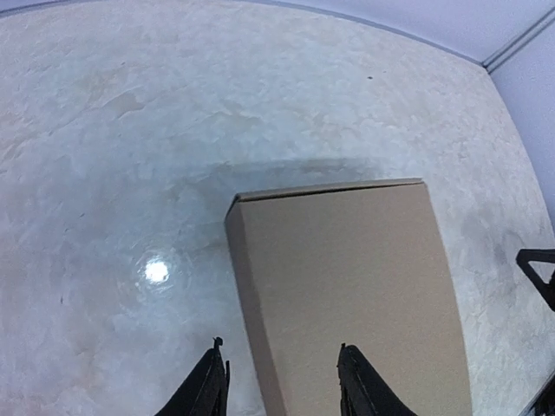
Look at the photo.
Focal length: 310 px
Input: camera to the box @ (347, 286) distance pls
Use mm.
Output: 212 millimeters
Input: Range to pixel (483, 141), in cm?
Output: 45.9 centimeters
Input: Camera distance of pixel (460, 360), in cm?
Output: 22.2 centimeters
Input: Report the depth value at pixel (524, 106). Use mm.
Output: 573 millimeters
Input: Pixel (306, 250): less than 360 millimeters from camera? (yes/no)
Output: yes
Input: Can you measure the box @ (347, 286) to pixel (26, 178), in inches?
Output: 11.5 inches
